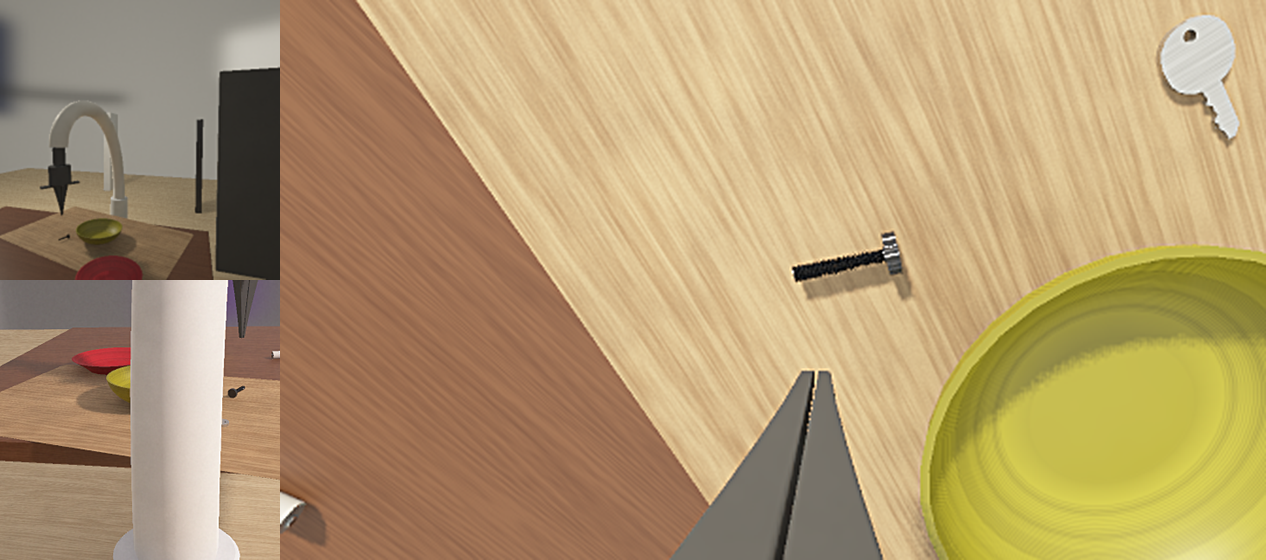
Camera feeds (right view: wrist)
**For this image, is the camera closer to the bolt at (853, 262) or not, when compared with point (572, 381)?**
yes

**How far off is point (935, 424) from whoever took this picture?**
about 18.5cm

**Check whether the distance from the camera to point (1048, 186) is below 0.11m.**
no

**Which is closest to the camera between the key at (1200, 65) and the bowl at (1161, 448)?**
the key

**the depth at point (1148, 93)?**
about 18.2cm

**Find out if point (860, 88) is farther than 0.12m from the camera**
yes

